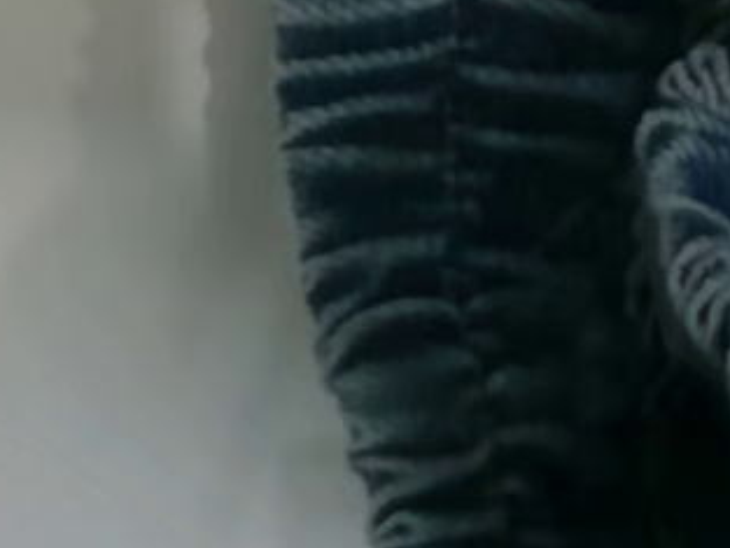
- If I'm looking through this camera, how far away is the surface at (x=71, y=50)?
- The range from the camera to the surface at (x=71, y=50) is 16.8 centimetres.
- Can you measure the surface at (x=73, y=85) to the surface at (x=229, y=64)?
- The distance from the surface at (x=73, y=85) to the surface at (x=229, y=64) is 1.9 centimetres.
- What's the camera's distance to the surface at (x=232, y=166)?
- The estimated depth of the surface at (x=232, y=166) from the camera is 18.0 centimetres.
- what depth is the surface at (x=117, y=180) at
- The distance from the camera to the surface at (x=117, y=180) is 17.4 centimetres.
- From this vantage point, how far off is the surface at (x=99, y=539)?
- In camera coordinates, the surface at (x=99, y=539) has a depth of 18.3 centimetres.
- How long would a straight line from the surface at (x=232, y=166) to the surface at (x=117, y=180) be?
- The surface at (x=232, y=166) and the surface at (x=117, y=180) sit about 1.5 centimetres from each other.
- The surface at (x=283, y=213) to the surface at (x=71, y=50), how far?
- The segment joining the surface at (x=283, y=213) and the surface at (x=71, y=50) has a length of 3.4 centimetres.
